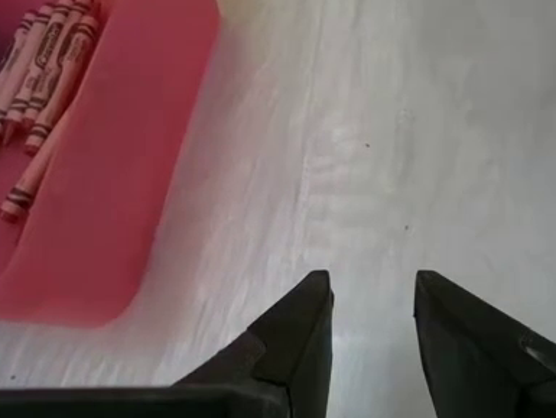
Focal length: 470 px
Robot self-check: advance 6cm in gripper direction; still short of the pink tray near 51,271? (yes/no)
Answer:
no
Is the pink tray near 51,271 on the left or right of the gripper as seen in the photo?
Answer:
left
